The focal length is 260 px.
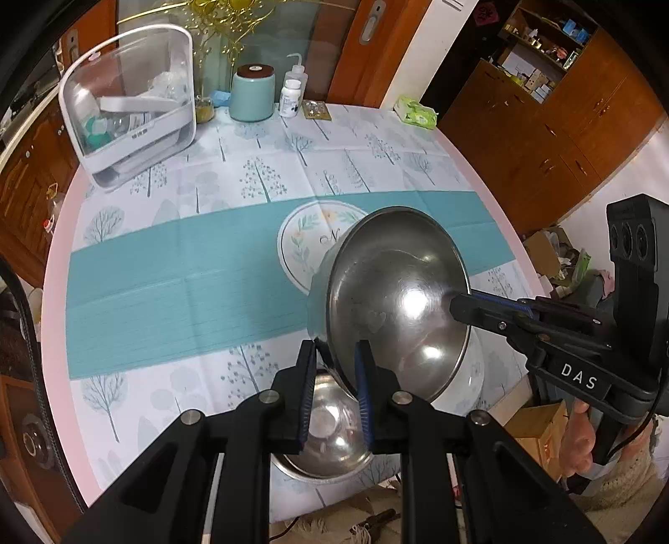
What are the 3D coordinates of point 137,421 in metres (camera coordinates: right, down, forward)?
(-0.261, 0.183, 0.232)

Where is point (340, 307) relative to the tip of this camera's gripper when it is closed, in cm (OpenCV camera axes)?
(0.5, -2.2, 0.6)

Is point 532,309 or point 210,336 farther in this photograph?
point 210,336

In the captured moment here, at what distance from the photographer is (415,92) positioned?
0.672m

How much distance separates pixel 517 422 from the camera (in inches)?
42.18

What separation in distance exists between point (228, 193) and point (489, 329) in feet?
1.438

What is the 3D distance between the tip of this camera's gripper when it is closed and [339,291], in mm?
32

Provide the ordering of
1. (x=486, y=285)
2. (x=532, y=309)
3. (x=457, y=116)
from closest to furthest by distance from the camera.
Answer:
(x=532, y=309) < (x=486, y=285) < (x=457, y=116)

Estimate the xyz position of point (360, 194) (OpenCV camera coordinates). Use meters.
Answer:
(0.055, -0.178, 0.491)

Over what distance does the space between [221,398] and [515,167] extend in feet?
7.199

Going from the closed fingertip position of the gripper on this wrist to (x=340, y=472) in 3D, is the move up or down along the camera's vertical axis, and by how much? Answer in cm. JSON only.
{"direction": "down", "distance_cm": 17.9}

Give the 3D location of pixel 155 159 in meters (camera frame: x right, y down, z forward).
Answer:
(-0.362, -0.253, 0.387)

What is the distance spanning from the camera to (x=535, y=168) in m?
1.297

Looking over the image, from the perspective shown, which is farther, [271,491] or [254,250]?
[254,250]

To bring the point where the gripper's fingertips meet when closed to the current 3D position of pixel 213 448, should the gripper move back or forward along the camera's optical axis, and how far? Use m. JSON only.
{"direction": "back", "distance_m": 0.070}

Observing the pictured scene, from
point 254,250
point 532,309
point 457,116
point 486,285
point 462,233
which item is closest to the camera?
point 532,309

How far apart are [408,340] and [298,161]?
0.455 meters

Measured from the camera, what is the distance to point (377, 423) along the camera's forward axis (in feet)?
0.226

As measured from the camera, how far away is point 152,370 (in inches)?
10.59

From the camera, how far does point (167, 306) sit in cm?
30.9

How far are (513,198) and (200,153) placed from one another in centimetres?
207.0

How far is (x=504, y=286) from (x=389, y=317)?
0.508 m

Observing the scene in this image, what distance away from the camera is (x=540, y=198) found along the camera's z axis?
53.22 inches

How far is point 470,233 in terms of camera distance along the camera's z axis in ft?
1.781

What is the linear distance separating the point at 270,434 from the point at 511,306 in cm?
14.6

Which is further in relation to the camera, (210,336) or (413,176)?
(413,176)

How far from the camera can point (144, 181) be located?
0.374 metres
